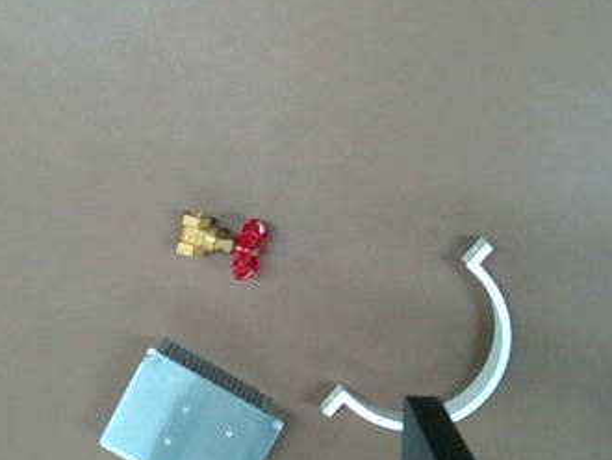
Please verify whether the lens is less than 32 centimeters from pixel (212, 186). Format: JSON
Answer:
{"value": false}
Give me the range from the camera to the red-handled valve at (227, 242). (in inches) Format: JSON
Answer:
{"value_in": 23.7}
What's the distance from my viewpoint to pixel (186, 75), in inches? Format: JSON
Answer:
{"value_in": 23.8}
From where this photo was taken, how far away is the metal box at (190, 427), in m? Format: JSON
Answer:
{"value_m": 0.616}
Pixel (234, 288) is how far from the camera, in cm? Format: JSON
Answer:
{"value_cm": 63.5}
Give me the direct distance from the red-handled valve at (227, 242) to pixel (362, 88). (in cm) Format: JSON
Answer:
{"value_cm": 17.2}
